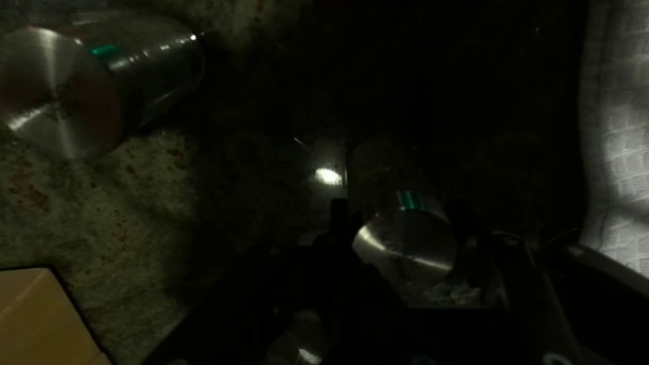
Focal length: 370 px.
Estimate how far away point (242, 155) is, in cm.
22.9
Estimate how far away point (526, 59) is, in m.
0.200
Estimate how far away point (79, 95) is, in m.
0.120
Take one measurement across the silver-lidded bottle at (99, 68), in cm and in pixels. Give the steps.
Physical size: about 4.7 cm
Edge pixels: (95, 22), (108, 150)
Size in pixels = sqrt((108 - 95)^2 + (150 - 22)^2) = 129 px
